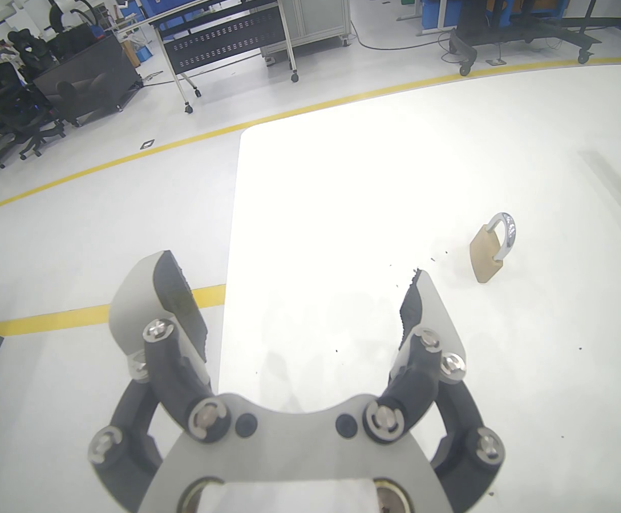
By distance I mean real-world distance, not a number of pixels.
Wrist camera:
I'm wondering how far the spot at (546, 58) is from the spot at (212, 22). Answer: 2.76m
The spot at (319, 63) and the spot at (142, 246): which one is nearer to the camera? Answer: The closer one is the spot at (142, 246).
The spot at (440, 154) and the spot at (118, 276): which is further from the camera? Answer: The spot at (118, 276) is further.
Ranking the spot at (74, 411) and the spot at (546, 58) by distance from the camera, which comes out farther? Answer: That would be the spot at (546, 58).
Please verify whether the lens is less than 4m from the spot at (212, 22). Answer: yes
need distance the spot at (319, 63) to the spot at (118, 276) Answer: Somewhere around 2.64m.
